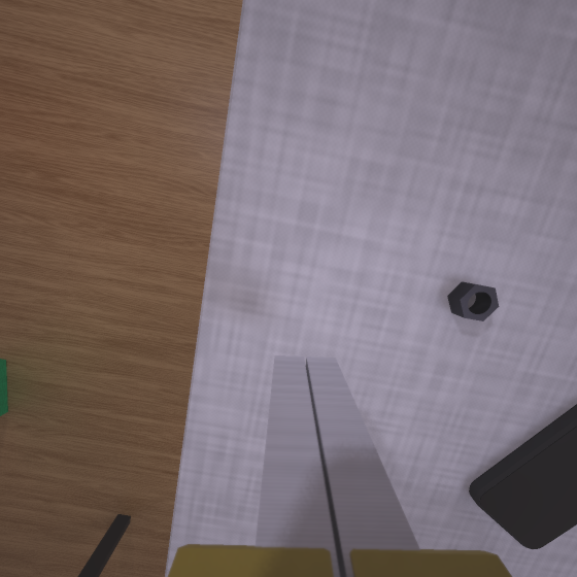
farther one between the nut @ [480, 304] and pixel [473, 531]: pixel [473, 531]
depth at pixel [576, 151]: 11.6 centimeters
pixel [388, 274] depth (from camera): 12.8 centimeters
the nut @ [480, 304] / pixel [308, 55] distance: 16.1 centimeters
